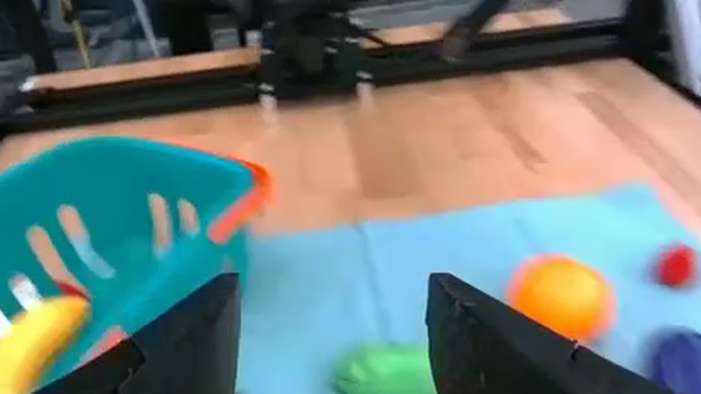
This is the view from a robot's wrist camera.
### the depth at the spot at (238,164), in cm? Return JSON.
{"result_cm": 33.7}

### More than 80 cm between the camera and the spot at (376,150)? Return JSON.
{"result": false}

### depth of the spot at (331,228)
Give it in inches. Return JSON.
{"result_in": 16.7}

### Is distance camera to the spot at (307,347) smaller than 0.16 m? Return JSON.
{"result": false}

